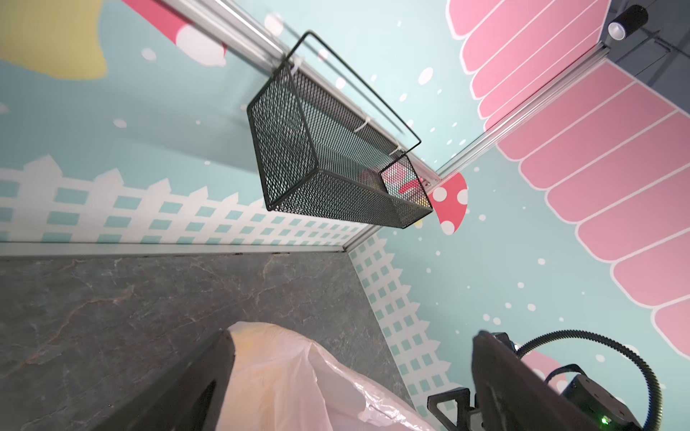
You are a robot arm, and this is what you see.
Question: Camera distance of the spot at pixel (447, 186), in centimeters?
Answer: 82.2 cm.

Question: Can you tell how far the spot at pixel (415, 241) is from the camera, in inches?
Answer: 34.0 in.

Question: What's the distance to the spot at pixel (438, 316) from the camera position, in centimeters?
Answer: 78.9 cm.

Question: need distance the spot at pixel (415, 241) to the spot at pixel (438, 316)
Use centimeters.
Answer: 24.2 cm.

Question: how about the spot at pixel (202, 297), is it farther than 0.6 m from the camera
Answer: No.

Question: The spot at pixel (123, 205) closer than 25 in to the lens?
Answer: Yes.

